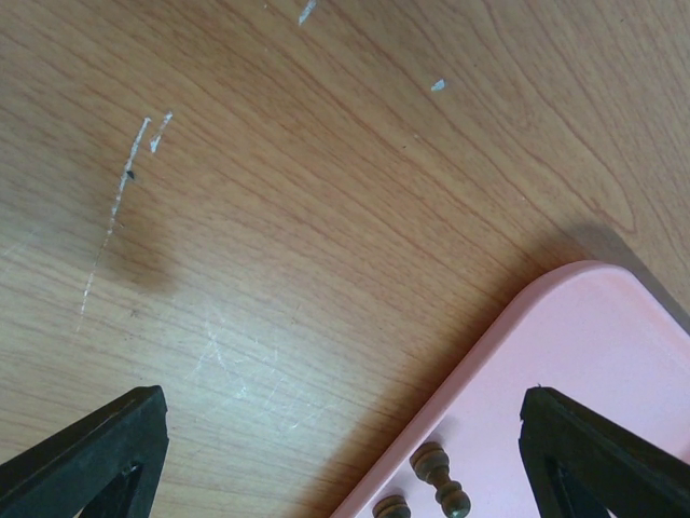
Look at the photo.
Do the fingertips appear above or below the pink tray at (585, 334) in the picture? Below.
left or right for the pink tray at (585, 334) right
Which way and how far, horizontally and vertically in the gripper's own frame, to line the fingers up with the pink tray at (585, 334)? Right by 104 mm, down by 32 mm.
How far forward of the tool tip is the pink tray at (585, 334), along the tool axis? Approx. 79 mm.
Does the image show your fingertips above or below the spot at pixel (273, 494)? Above.
